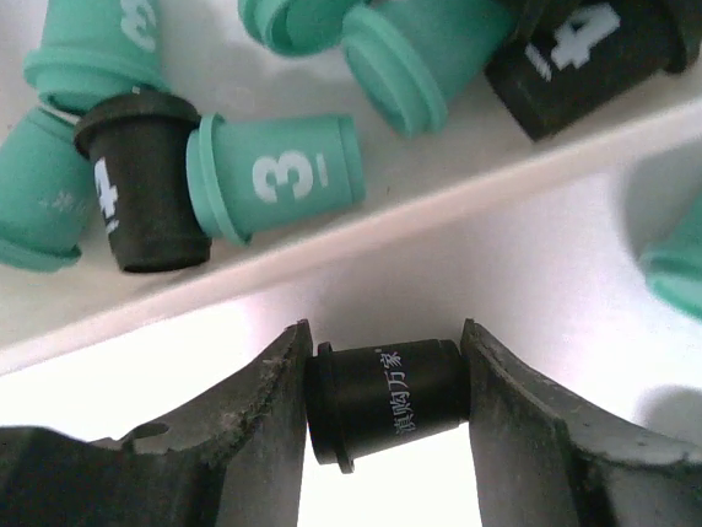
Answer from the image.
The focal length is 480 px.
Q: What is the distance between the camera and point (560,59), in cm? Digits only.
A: 10.8
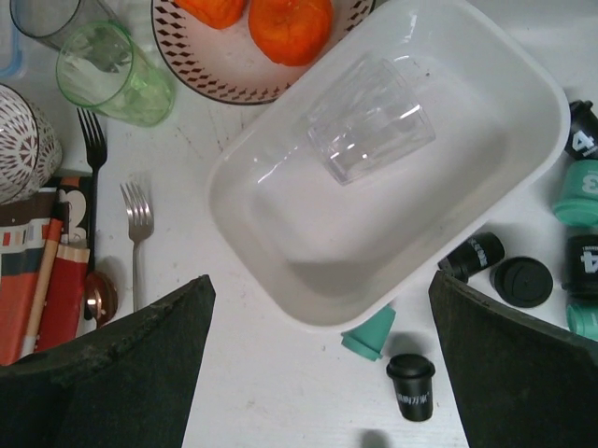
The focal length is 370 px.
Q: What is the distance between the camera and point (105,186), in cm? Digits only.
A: 37.1
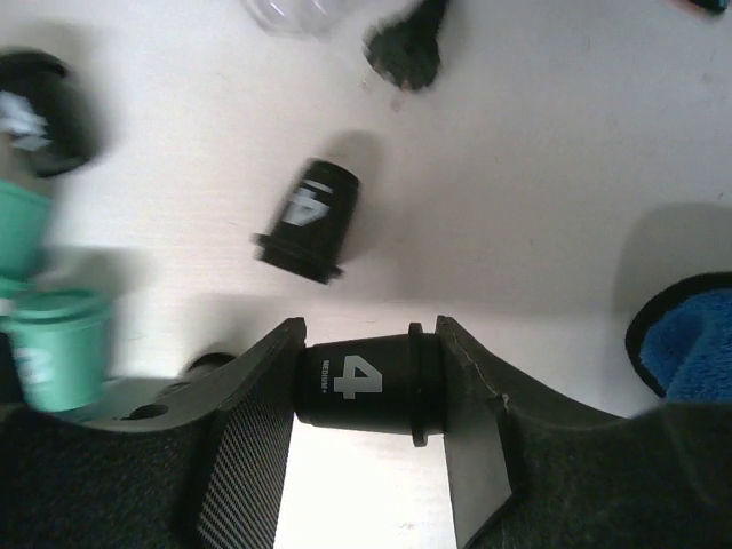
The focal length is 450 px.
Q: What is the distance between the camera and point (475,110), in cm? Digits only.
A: 18.8
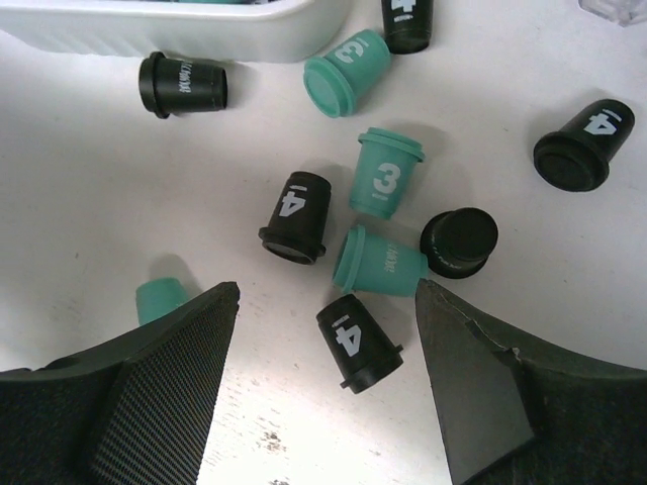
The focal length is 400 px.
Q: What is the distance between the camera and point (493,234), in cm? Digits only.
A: 17.7
